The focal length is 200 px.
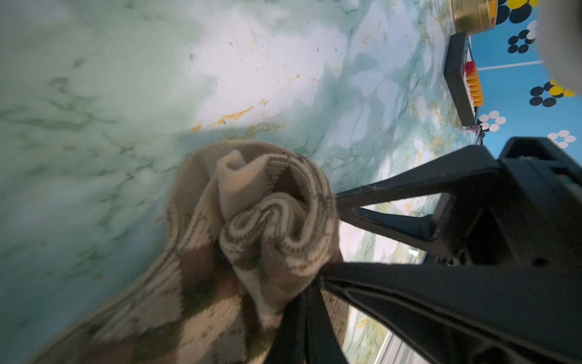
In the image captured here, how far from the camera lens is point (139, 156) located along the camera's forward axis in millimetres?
71

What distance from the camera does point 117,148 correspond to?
67mm

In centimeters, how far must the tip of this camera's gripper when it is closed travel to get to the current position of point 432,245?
8.0

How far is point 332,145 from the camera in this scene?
13.8cm

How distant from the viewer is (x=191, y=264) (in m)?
0.07

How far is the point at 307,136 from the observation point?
0.12 metres

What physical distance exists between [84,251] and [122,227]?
10 millimetres

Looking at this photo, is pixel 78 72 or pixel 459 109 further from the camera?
pixel 459 109

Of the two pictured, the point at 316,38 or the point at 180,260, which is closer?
the point at 180,260

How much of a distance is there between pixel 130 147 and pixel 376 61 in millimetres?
174

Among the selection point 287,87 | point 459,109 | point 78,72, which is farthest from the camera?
point 459,109

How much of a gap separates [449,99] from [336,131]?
10.64 inches

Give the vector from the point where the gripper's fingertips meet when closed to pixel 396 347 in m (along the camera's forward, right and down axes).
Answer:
(0.126, 0.101, 0.130)

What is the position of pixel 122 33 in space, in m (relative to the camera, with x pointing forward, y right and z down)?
(0.067, -0.060, -0.041)

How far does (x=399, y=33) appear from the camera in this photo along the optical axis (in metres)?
0.19

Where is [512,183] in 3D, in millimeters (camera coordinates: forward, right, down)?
(80, 82, 6)

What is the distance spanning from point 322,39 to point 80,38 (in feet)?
0.36

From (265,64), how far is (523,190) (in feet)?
0.39

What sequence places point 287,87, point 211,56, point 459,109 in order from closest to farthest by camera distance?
point 211,56, point 287,87, point 459,109

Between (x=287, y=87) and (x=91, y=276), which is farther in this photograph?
(x=287, y=87)

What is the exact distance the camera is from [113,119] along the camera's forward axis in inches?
2.60

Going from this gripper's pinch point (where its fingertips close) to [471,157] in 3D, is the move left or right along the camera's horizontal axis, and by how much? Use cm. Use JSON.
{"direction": "right", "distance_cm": 7.9}

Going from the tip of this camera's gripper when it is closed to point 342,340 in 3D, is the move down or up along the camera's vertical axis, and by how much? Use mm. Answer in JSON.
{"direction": "down", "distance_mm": 29}

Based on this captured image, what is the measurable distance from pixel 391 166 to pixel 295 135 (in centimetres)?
11.9

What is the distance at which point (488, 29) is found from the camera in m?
0.31

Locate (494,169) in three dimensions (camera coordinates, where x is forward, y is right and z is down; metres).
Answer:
(0.085, 0.080, 0.001)

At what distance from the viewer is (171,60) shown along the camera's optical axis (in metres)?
0.08
